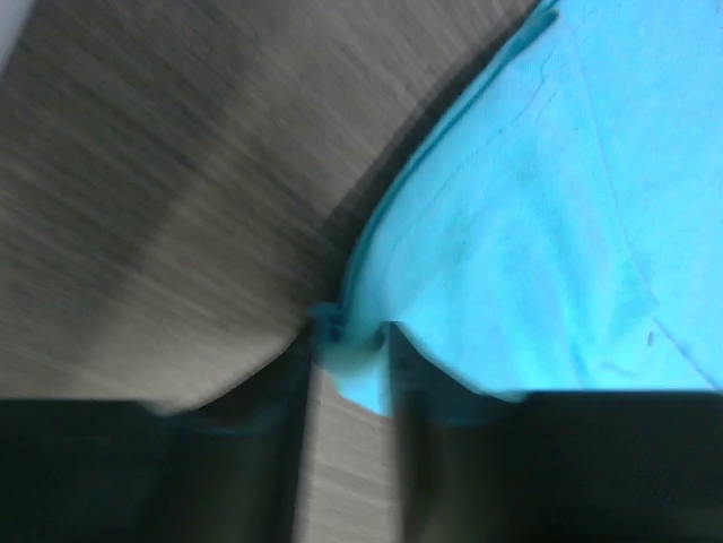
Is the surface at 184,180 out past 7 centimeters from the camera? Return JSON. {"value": true}
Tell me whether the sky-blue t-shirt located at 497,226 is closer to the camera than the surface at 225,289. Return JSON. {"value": false}
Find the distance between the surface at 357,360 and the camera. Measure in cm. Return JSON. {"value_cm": 15.8}
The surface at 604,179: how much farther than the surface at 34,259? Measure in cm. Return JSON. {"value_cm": 5.4}
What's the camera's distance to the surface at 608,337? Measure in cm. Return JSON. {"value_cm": 20.7}
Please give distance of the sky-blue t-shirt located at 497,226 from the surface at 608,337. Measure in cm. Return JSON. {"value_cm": 9.6}
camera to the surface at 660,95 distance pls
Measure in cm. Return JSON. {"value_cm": 16.1}
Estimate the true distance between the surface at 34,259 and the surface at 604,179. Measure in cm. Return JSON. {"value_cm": 18.6}
